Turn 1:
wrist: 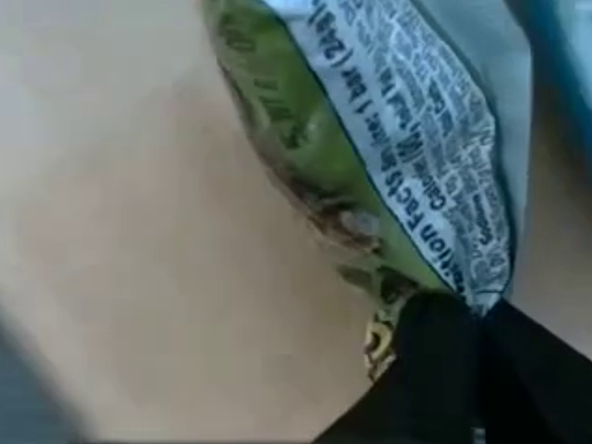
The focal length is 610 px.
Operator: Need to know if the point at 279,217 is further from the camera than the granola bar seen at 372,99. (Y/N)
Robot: Y
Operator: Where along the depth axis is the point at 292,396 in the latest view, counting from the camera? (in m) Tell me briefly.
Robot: Estimated at 0.117 metres.
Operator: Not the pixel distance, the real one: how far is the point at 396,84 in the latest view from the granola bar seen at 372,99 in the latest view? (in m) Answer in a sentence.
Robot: I'd say 0.004 metres.
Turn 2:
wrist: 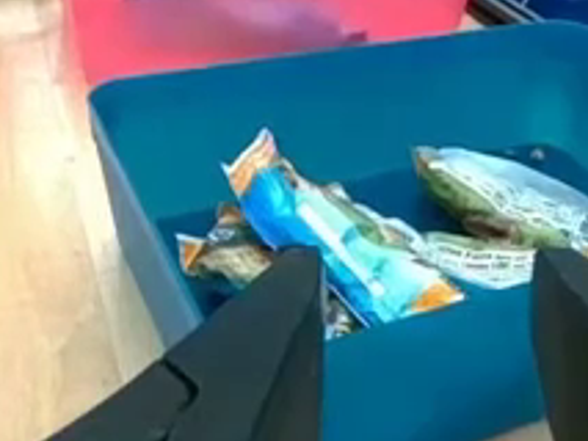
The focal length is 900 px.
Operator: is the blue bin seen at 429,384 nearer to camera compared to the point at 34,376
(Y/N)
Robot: Y
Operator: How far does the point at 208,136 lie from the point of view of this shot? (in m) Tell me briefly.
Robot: Depth: 0.386 metres.
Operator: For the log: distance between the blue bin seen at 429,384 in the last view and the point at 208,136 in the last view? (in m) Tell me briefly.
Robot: Approximately 0.171 metres.
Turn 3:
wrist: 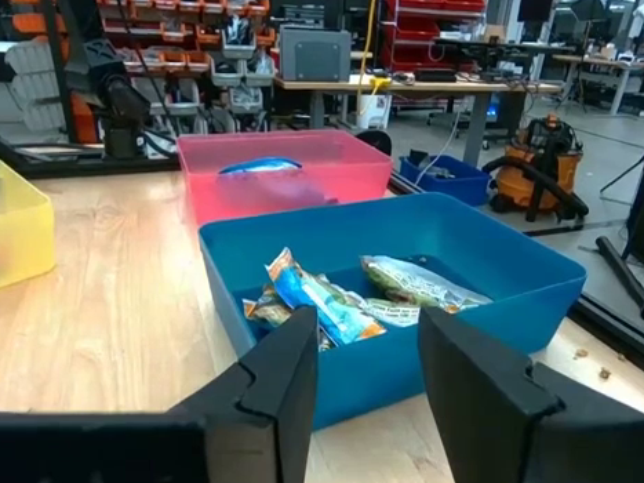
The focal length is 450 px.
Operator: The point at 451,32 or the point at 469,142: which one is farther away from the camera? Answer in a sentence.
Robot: I think the point at 451,32.
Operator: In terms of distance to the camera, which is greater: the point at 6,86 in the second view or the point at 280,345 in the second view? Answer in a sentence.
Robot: That would be the point at 6,86 in the second view.
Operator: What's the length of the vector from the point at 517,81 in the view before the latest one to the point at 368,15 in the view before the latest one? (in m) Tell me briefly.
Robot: Estimated: 0.123 metres.
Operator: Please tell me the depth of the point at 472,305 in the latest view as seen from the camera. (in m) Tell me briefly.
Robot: 0.335 metres.
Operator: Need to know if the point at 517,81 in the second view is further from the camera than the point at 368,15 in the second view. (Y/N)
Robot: N
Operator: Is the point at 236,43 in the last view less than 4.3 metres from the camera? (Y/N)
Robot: Y
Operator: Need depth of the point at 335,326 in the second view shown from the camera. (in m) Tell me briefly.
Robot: Depth: 0.295 metres.
